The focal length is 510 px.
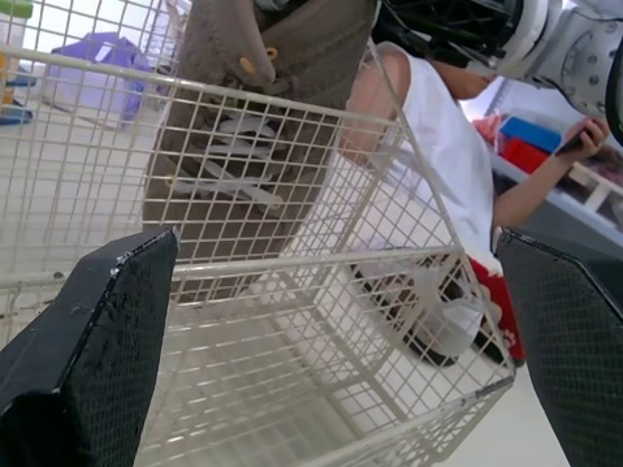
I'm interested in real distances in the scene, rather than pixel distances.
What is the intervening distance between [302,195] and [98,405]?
0.26 m

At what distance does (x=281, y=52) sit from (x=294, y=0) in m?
0.03

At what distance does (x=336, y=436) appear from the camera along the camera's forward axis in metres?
0.34

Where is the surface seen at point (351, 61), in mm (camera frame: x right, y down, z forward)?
(22, -95, 279)

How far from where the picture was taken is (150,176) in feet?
0.94

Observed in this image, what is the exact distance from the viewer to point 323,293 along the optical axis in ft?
1.48

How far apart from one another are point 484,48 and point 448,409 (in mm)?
201

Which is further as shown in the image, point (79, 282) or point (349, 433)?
point (349, 433)

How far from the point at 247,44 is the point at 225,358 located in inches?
8.26

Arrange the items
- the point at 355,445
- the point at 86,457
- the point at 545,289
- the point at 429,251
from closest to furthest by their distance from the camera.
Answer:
the point at 86,457
the point at 545,289
the point at 355,445
the point at 429,251

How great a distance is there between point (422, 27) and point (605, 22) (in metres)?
0.12

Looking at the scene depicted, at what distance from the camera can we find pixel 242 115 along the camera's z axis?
269 mm

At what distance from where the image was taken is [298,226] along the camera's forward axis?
13.63 inches

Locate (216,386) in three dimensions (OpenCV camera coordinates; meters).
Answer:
(-0.060, 0.098, 0.328)

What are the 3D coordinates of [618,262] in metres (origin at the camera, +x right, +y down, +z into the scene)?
(0.046, 0.004, 0.077)

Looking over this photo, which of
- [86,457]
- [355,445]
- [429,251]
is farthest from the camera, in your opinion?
[429,251]

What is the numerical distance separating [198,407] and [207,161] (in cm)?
14.7

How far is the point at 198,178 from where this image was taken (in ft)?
0.94

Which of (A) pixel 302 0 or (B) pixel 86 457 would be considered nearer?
(B) pixel 86 457

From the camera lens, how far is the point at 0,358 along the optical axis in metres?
0.06

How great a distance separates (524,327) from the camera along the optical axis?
3.77 inches

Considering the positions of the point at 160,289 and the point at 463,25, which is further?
the point at 463,25

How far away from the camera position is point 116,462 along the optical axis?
0.228 feet
